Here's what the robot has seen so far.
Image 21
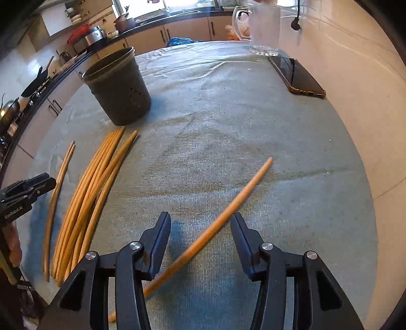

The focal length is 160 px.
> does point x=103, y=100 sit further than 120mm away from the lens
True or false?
True.
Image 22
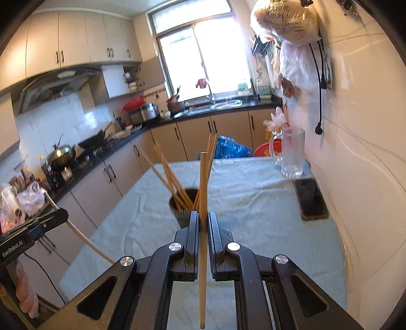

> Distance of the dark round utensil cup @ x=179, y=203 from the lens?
~342mm.
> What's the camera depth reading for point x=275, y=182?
~453mm.
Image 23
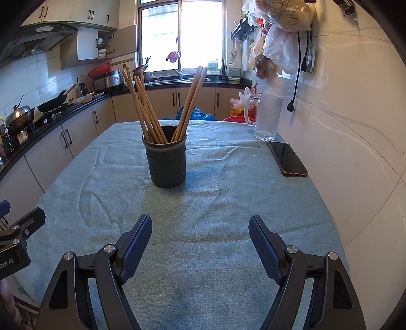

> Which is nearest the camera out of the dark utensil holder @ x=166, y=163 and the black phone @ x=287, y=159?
The dark utensil holder.
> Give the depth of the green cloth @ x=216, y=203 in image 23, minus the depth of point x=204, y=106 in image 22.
-1455mm.
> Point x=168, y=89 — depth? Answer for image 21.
~237mm.
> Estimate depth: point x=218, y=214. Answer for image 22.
~407mm.
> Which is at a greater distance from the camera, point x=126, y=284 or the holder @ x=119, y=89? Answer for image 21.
The holder @ x=119, y=89.
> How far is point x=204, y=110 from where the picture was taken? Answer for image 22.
~1513mm.
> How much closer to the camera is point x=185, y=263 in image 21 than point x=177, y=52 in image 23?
1219mm.
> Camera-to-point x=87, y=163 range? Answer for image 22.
~1028mm.
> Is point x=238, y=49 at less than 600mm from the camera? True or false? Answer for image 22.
False.
